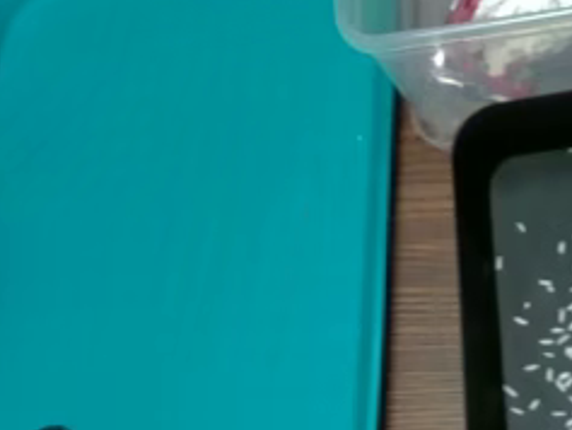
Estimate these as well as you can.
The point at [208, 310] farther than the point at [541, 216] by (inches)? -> 2.5
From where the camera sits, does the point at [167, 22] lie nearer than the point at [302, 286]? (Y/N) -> N
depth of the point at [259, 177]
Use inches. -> 18.0
